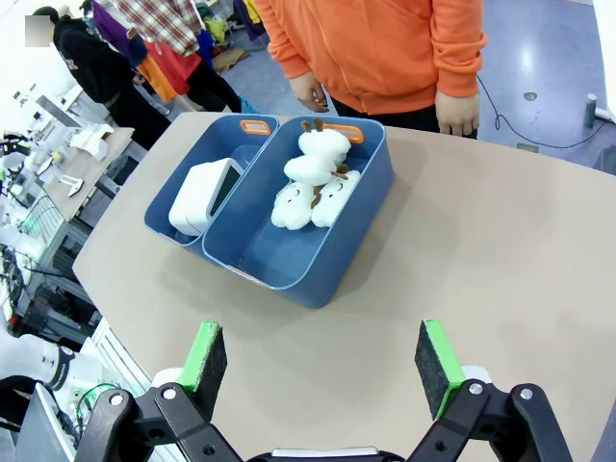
Measured in 3D, the distance from the surface at (x=18, y=363) to the baskets at (x=171, y=192) is 0.579 metres.
Depth comparison of the surface at (x=382, y=36) and the baskets at (x=171, y=192): the farther is the baskets at (x=171, y=192).
Between the surface at (x=80, y=138) and the surface at (x=18, y=363), the lens is nearest to the surface at (x=18, y=363).
Measured from the camera, the surface at (x=258, y=347) is 0.485 metres away.
The z-distance from the camera to the surface at (x=573, y=422) is 0.262 metres.
